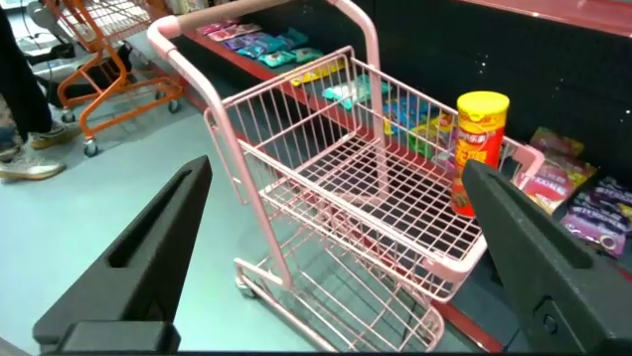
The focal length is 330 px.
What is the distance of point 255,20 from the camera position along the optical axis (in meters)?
1.63

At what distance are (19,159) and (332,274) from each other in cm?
182.7

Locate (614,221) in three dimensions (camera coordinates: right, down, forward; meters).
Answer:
(0.623, 0.090, 0.670)

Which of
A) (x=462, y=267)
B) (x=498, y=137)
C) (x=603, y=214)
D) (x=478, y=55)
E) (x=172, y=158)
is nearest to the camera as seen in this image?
(x=462, y=267)

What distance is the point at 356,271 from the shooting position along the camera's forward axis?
43.30 inches

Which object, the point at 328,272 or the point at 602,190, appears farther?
the point at 328,272

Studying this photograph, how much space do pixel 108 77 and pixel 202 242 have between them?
1.42 meters

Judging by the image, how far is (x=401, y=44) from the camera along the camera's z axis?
3.530ft

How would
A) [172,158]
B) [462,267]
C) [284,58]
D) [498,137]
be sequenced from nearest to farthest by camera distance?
[462,267] < [498,137] < [284,58] < [172,158]

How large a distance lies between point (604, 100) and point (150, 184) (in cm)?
169.3

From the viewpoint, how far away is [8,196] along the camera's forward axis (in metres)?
1.56

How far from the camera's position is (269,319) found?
1049 millimetres

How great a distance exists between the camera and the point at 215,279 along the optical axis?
3.784 ft

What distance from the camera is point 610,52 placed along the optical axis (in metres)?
0.70

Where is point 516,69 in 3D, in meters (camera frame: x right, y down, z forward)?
(0.531, -0.288, 0.856)

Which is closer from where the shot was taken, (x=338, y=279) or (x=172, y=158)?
(x=338, y=279)

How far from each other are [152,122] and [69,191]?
1.865 feet

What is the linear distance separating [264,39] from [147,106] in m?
0.98

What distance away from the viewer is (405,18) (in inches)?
40.33

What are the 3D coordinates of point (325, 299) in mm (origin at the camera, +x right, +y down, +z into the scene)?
(32, 399, 1045)

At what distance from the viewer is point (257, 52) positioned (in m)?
1.35

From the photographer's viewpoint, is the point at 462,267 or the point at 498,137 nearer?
the point at 462,267

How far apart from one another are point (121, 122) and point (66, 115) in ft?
1.28
